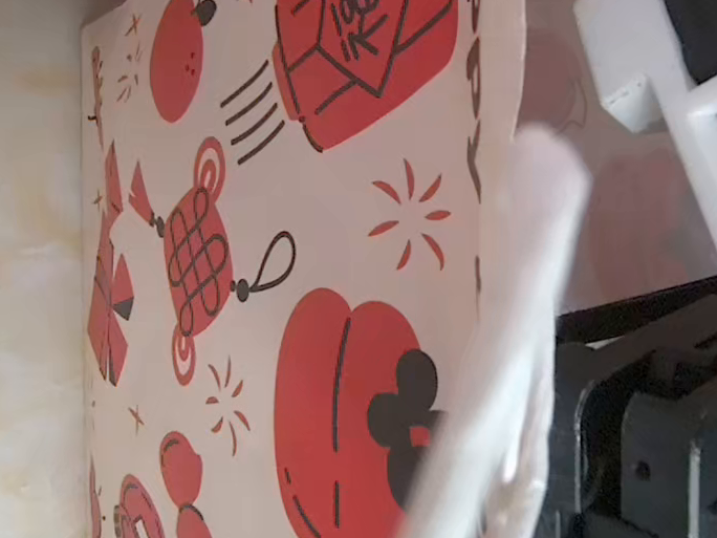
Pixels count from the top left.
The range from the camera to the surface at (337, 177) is 15.7 cm.
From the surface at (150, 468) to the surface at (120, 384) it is 3.4 cm.
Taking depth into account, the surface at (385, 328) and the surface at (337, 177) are 3.4 cm apart.
